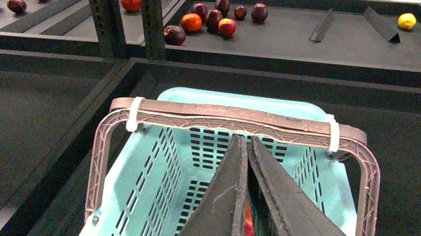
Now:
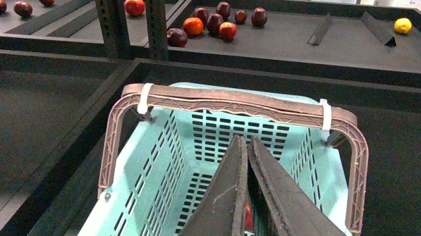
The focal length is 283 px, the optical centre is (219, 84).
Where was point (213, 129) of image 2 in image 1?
[211, 136]
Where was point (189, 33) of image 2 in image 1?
[187, 30]
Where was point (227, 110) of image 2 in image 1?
[224, 128]
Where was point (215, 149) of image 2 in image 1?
[213, 156]
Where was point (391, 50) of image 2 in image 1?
[395, 47]
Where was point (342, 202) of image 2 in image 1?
[350, 226]
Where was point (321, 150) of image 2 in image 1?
[325, 163]
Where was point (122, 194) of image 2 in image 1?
[112, 215]
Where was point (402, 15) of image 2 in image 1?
[406, 10]
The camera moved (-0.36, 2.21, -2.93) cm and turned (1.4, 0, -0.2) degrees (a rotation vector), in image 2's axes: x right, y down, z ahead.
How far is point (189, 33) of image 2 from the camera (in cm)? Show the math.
In image 1: (187, 30)
Lens distortion: small
With the camera's turn undone = (187, 30) rotated by (-1.4, 0, 0.2) degrees = (187, 37)
Shift in y = 37 − 33 = 4 px, too small to triangulate
Estimated depth ≈ 126.5 cm
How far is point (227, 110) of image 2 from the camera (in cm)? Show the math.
In image 1: (224, 128)
Lens distortion: small
With the camera's turn undone = (224, 128) rotated by (-1.4, 0, 0.2) degrees = (224, 135)
Shift in y = 135 − 110 = 25 px
Pixels from centre = 135 − 84 = 51 px
Depth = (focal length × move down − pixels from centre × move ahead) / shift = (283 × 2.21 − 51 × (-2.93)) / 25 = (625.43 − (-149.43)) / 25 = 774.86 / 25 = 31.0 cm
